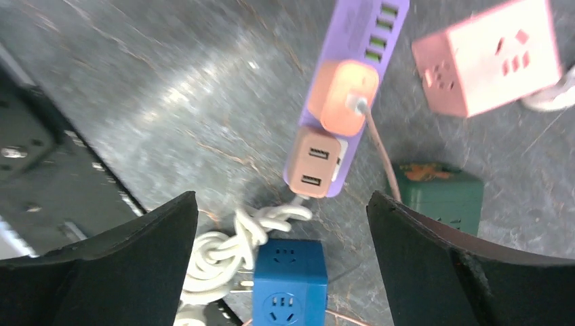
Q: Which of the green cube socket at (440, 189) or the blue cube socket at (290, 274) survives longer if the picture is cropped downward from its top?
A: the blue cube socket
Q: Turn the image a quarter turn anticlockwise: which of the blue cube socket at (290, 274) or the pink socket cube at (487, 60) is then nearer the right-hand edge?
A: the blue cube socket
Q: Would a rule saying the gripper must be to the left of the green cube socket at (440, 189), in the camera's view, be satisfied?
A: yes
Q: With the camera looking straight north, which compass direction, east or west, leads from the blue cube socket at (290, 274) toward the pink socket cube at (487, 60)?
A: east
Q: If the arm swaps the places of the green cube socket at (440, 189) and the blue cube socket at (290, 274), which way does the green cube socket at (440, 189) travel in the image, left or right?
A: left
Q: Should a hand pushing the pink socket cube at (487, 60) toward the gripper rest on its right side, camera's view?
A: yes
